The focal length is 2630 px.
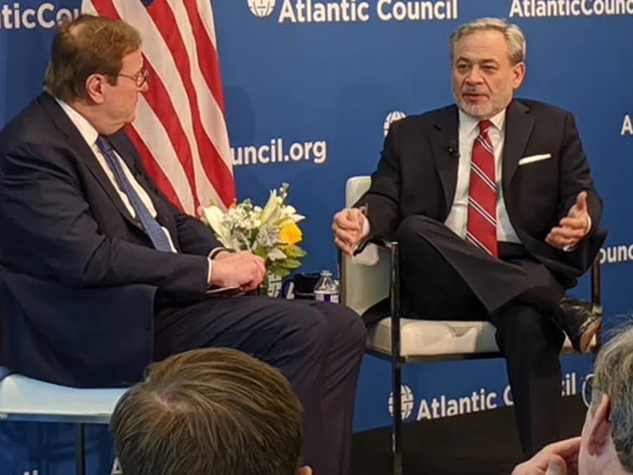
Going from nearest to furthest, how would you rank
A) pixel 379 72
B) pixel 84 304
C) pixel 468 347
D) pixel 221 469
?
pixel 221 469 < pixel 84 304 < pixel 468 347 < pixel 379 72

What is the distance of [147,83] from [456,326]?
136cm

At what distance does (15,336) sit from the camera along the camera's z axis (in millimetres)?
7004

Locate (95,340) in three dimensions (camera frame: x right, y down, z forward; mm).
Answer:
(-585, 274, 6949)

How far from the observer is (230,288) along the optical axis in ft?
23.8

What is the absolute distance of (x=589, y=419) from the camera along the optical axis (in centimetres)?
368

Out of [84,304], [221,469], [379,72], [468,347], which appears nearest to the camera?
[221,469]

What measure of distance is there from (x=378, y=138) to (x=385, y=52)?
1.09 feet

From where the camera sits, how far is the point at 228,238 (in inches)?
310

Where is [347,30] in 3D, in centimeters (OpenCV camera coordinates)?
(11, -76, 971)

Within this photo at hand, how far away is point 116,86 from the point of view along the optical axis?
24.0ft

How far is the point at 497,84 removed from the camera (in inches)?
341

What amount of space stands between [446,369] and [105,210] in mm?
3598

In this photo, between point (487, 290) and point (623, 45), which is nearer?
point (487, 290)

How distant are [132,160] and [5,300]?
96 centimetres

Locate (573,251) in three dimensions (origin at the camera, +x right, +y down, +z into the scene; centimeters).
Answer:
(81, 4, 832)

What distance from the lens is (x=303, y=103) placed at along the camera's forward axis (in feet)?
31.5

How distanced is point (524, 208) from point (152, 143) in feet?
4.03

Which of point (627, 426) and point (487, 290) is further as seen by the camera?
point (487, 290)

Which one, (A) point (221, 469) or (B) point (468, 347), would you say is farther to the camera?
(B) point (468, 347)

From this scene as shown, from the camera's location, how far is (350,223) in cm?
827

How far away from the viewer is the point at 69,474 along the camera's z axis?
8.71 metres

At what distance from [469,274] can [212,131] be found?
106 centimetres
